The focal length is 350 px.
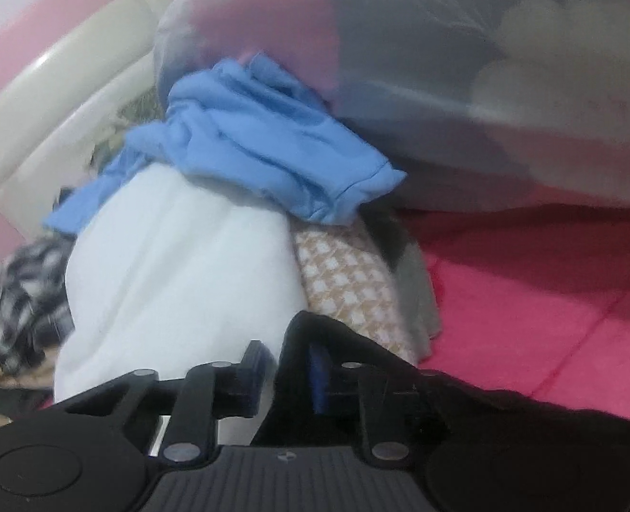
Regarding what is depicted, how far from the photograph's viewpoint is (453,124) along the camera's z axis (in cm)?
13.1

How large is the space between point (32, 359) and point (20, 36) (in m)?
0.85

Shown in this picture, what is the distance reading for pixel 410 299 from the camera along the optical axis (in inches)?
8.68

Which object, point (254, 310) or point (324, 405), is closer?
point (324, 405)

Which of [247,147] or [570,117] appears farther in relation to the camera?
[247,147]

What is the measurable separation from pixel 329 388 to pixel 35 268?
36.9cm

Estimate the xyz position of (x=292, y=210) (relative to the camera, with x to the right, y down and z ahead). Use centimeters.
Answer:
(-1.1, -2.3, 18.0)

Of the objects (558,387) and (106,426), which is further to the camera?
(558,387)

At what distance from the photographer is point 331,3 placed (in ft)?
0.37

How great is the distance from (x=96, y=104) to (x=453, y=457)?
3.027 ft

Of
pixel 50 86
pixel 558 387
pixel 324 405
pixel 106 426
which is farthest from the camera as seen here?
pixel 50 86

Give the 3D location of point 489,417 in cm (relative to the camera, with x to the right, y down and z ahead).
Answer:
(3.8, 3.4, 6.5)

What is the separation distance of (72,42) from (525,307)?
101.6 centimetres

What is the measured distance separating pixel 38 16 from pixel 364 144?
3.224ft

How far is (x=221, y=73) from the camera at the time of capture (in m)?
0.19

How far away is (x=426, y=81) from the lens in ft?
0.39

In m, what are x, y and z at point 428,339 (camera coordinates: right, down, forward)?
(0.067, 0.048, 0.200)

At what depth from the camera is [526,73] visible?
9.0cm

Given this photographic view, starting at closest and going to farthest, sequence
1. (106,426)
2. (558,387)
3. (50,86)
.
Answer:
(106,426) < (558,387) < (50,86)

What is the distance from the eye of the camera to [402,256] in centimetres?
23.9

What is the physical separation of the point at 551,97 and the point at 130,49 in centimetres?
95.8

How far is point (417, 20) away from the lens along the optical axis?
0.10m

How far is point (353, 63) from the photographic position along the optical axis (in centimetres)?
13.5
